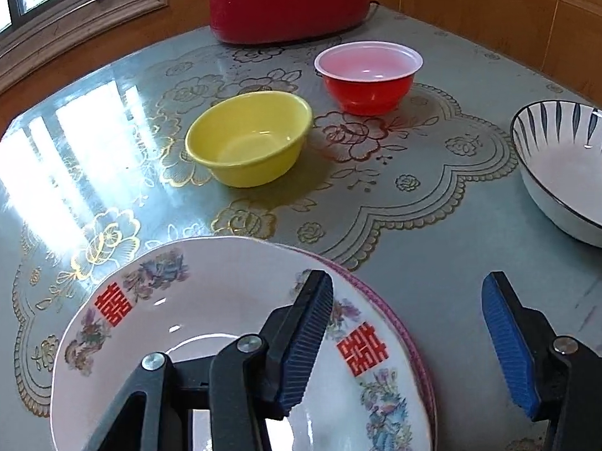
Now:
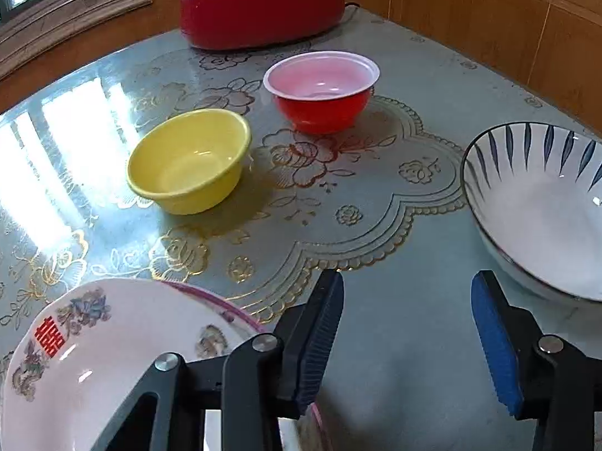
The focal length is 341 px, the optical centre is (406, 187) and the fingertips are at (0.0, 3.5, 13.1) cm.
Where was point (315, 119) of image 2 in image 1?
[367, 100]
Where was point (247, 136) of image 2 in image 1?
[308, 112]
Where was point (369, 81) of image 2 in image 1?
[413, 67]
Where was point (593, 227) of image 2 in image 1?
out of view
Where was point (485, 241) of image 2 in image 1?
[536, 197]
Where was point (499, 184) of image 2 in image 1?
[538, 152]
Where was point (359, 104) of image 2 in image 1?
[405, 88]
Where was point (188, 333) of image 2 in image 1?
[283, 282]
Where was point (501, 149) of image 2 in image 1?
[537, 123]
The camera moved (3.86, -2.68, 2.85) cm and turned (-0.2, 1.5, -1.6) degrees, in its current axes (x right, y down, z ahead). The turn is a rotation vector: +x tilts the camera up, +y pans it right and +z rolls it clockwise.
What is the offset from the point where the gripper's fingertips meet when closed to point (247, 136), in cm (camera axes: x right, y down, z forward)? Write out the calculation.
Match in image 1: (308, 112)
Lens distortion: too large to triangulate
Depth by eye ~ 25.2 cm
Right of the camera ~ -12.9 cm
Down from the camera ~ -4.1 cm
Offset = (right, down, depth) - fingertips = (-12.9, -4.1, 25.2) - (0.0, 3.5, 13.1) = (-12.9, -7.6, 12.1) cm
Between the fingers? no
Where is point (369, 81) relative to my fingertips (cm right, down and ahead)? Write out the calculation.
Match in image 1: (413, 67)
Lens distortion: too large to triangulate
Depth by eye ~ 33.7 cm
Right of the camera ~ -3.9 cm
Down from the camera ~ -10.9 cm
Offset = (right, down, depth) - fingertips = (-3.9, -10.9, 33.7) - (0.0, 3.5, 13.1) = (-3.9, -14.4, 20.6) cm
Between the fingers? no
